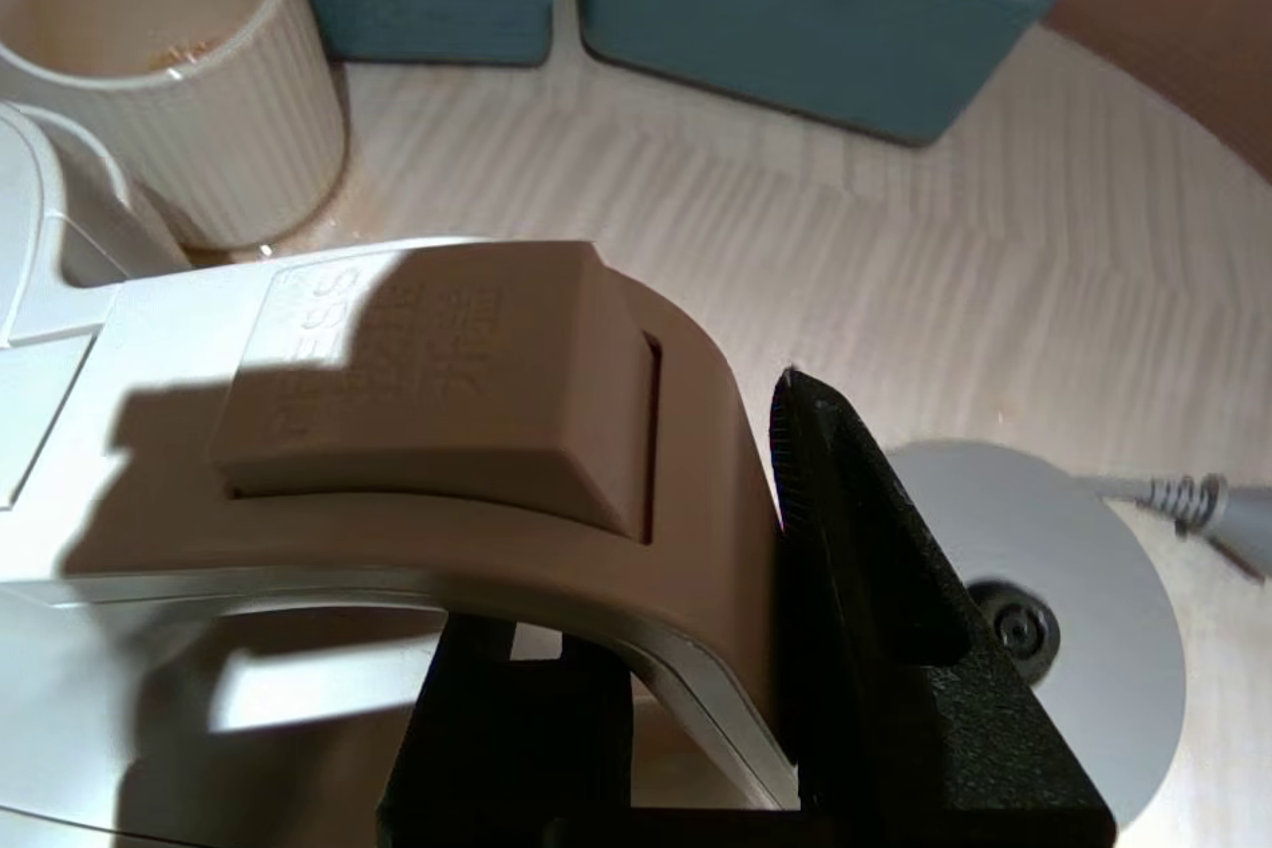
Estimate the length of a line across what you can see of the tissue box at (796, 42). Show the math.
True size ≈ 16.4 cm
Edges: (585, 42), (1014, 42)
Size in pixels = 1014 - 585 = 429 px
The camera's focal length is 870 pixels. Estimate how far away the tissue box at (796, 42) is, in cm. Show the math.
Distance = focal length · true size / size in pixels = 870 · 16.4 / 429 = 33.3 cm
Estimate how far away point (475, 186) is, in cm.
34.2
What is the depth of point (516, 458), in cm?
6.6
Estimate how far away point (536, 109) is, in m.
0.356
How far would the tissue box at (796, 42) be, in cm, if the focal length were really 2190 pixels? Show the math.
Distance = focal length · true size / size in pixels = 2190 · 16.4 / 429 = 83.7 cm
